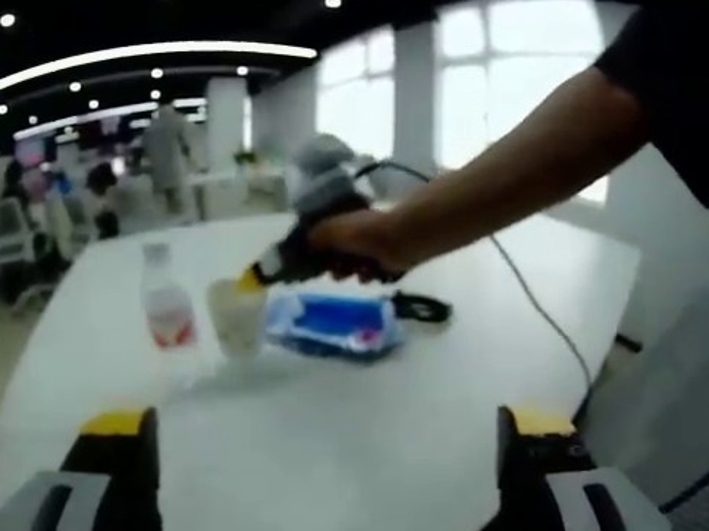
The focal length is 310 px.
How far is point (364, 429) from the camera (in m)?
0.285
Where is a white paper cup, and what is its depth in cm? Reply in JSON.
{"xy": [238, 311], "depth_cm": 33.9}
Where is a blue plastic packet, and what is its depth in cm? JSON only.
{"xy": [313, 324], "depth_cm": 43.7}
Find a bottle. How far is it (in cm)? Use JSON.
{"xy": [166, 302], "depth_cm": 28.4}
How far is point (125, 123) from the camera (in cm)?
237.4
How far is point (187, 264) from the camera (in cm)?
70.5
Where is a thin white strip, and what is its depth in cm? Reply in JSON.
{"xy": [159, 47], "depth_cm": 289.4}
